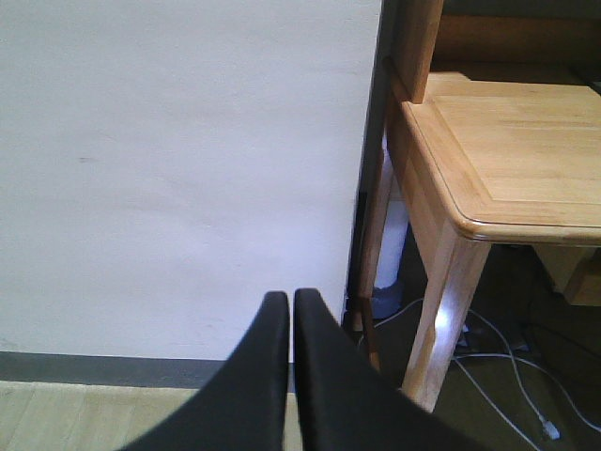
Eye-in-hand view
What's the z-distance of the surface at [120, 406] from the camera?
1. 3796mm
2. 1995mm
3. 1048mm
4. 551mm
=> 3
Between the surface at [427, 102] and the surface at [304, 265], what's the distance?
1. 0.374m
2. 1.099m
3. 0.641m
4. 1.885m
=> 1
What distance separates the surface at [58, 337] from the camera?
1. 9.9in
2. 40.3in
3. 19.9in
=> 2
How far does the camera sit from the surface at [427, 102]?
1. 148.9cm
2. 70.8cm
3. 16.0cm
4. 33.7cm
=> 2
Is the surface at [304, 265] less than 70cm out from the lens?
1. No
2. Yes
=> 1
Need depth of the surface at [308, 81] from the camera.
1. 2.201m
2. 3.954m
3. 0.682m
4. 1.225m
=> 3
